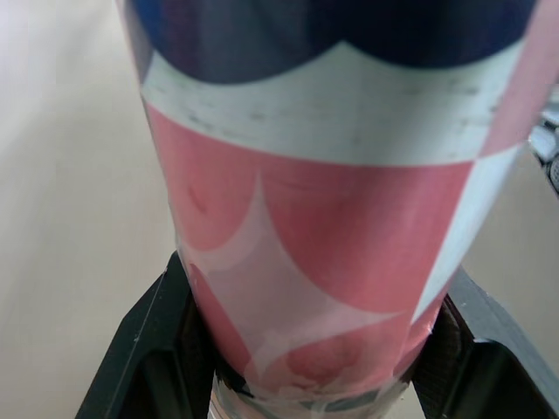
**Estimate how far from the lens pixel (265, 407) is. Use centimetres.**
6.4 cm

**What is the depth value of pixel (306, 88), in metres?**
0.041 m

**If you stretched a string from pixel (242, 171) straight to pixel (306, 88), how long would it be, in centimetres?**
1.5 cm

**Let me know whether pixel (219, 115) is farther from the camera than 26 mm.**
yes

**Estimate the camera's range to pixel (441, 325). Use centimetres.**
6.4 cm

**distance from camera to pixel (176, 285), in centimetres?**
6.8 cm

